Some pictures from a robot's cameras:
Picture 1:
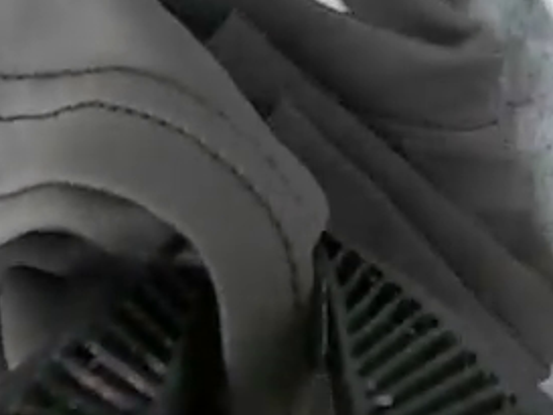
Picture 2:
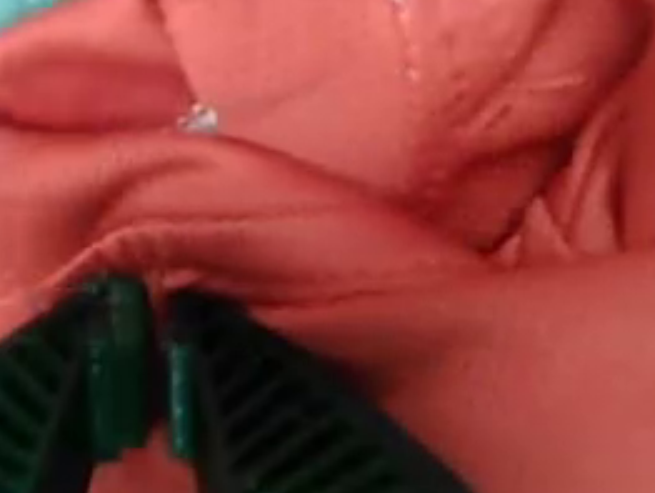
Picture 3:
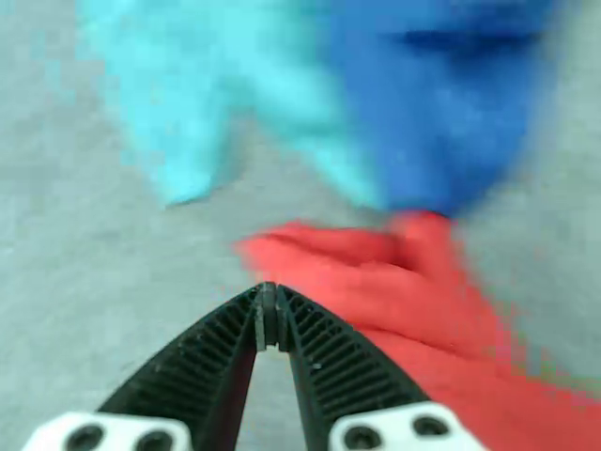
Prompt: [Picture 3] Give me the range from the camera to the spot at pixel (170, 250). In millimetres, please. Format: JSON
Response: {"value_mm": 218}

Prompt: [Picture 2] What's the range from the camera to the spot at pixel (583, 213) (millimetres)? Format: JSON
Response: {"value_mm": 114}

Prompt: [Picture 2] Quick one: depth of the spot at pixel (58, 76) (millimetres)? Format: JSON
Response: {"value_mm": 103}

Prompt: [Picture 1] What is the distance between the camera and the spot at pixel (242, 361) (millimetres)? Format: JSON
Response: {"value_mm": 121}

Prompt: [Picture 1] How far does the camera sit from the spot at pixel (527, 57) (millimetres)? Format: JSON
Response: {"value_mm": 204}

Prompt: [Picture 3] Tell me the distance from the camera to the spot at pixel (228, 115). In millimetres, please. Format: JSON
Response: {"value_mm": 215}

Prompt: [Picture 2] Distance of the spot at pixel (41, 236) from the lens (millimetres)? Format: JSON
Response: {"value_mm": 109}

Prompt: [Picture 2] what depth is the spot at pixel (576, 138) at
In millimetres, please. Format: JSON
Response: {"value_mm": 112}

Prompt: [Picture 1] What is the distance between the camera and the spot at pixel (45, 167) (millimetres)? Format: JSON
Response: {"value_mm": 119}

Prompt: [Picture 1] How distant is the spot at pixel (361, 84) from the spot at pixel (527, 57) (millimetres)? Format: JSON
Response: {"value_mm": 48}

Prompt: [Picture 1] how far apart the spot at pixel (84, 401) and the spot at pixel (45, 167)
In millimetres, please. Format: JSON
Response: {"value_mm": 35}

